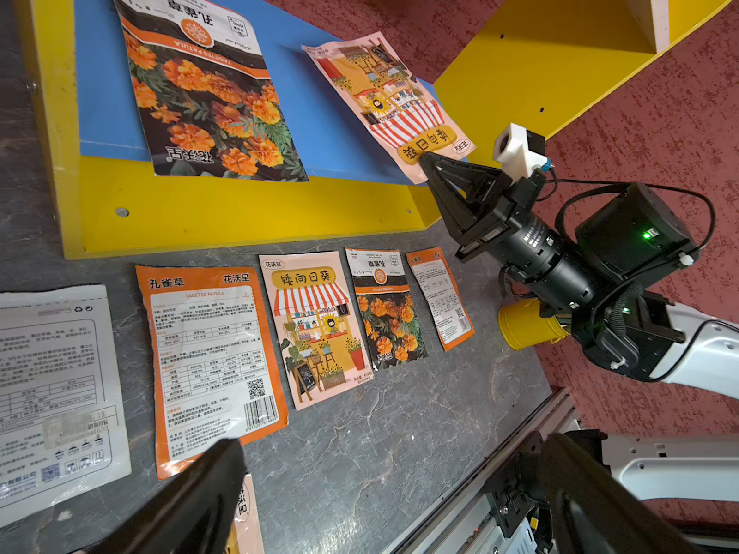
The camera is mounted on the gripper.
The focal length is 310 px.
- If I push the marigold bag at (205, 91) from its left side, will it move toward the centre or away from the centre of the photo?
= toward the centre
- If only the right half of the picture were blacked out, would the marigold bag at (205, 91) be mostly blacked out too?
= no
